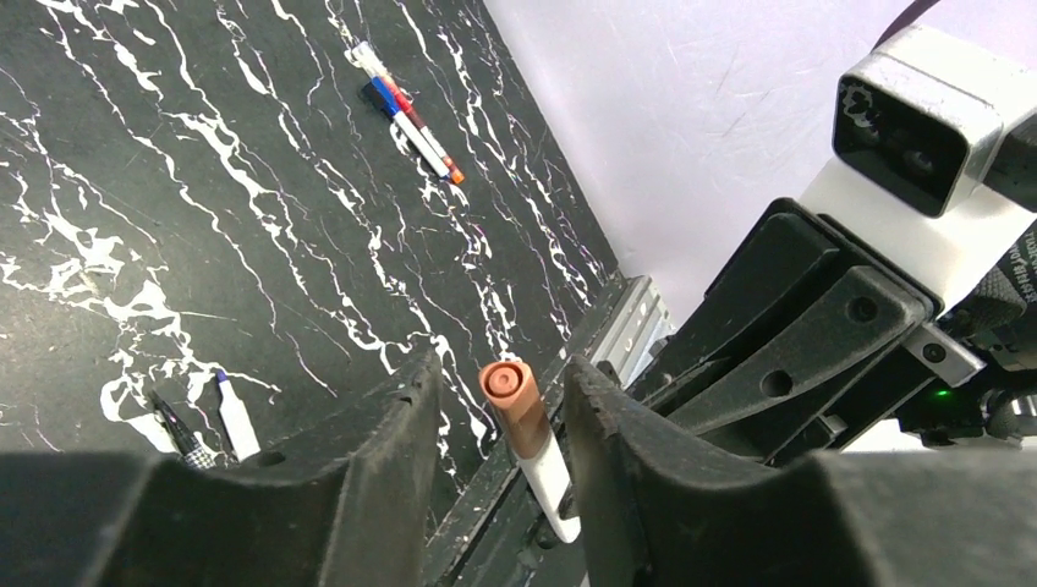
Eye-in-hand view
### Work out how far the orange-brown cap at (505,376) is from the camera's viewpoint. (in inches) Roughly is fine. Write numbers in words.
five inches

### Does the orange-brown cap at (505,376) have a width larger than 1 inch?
nope

